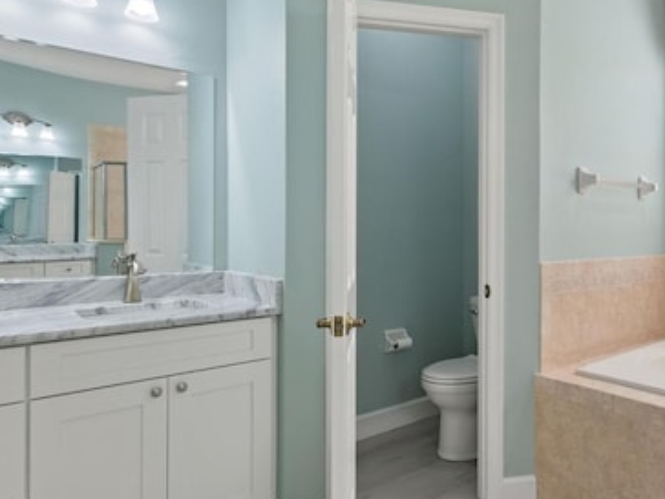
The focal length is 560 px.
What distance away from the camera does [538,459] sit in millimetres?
2296

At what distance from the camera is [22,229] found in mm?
2295

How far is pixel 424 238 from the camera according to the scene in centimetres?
338

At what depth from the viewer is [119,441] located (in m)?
1.93

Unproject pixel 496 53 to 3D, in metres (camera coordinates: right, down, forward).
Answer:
(0.67, -0.80, 2.18)

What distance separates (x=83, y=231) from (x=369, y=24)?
1393 millimetres

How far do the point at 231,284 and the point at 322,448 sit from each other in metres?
0.79

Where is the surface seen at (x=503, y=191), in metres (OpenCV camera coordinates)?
(0.70, -0.24, 2.21)

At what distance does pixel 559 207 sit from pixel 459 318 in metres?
1.34

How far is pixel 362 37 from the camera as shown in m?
3.08

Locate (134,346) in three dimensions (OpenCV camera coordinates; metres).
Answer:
(-0.62, 0.30, 1.94)

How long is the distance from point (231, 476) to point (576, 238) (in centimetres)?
171

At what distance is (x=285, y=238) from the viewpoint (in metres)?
2.15

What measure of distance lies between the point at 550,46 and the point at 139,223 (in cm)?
191

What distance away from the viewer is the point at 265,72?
2.23 metres

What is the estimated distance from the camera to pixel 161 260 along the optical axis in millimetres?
2552

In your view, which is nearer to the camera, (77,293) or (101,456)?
(101,456)

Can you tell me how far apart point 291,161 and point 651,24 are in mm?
2116

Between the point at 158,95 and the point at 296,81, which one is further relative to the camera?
the point at 158,95

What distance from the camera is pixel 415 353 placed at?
11.0ft
